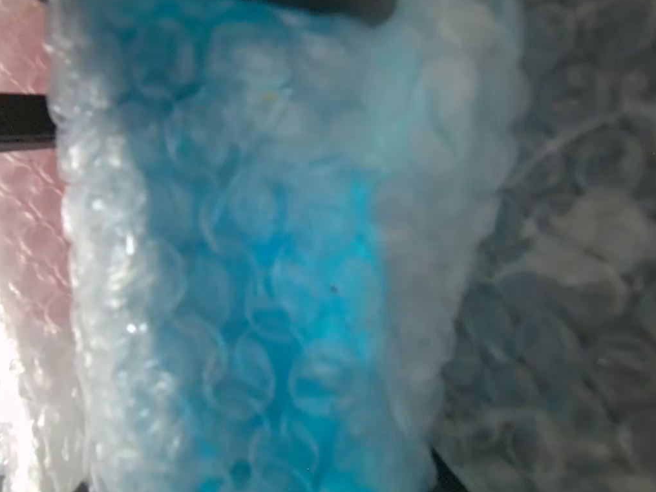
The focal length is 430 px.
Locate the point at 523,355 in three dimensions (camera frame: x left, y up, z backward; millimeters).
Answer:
(-36, -19, -90)

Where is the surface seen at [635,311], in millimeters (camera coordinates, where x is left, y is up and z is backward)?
(-49, -9, -78)

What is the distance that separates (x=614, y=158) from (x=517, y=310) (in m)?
0.030

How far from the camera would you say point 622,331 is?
0.261ft

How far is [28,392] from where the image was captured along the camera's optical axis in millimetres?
103

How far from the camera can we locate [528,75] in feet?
0.254

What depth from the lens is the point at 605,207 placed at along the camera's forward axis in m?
0.077

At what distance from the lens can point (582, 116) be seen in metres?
0.076

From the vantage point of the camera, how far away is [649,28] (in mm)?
69

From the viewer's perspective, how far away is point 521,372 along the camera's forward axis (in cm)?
9.1

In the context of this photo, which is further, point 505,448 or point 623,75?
point 505,448

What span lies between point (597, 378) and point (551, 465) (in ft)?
0.063

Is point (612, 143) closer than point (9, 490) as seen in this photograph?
Yes

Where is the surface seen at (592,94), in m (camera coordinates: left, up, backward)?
(-0.042, 0.023, -0.074)

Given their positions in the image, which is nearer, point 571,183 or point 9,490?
point 571,183

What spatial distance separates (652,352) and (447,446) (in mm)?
44

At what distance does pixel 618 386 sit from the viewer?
82mm

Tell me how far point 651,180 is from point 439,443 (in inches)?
2.53

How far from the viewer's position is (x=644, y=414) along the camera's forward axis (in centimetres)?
8.1

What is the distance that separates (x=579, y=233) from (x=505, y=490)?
52 millimetres
